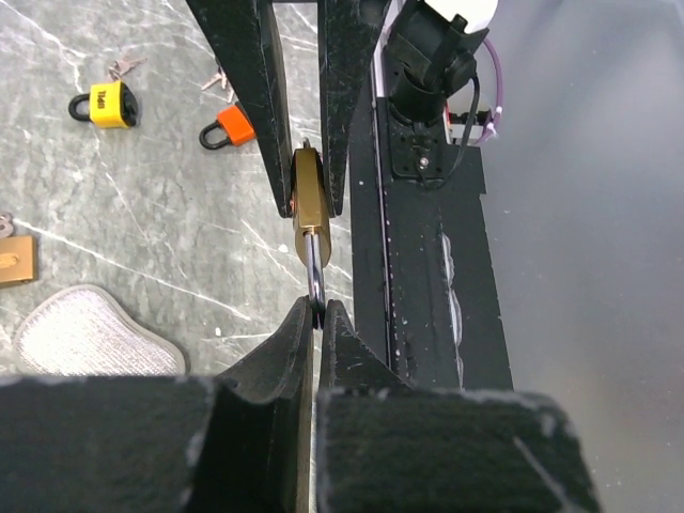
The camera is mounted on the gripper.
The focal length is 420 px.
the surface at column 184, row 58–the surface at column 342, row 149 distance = 475 millimeters
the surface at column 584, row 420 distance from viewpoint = 412 millimeters
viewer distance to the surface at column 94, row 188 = 439 millimeters
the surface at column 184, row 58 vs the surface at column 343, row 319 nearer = the surface at column 343, row 319
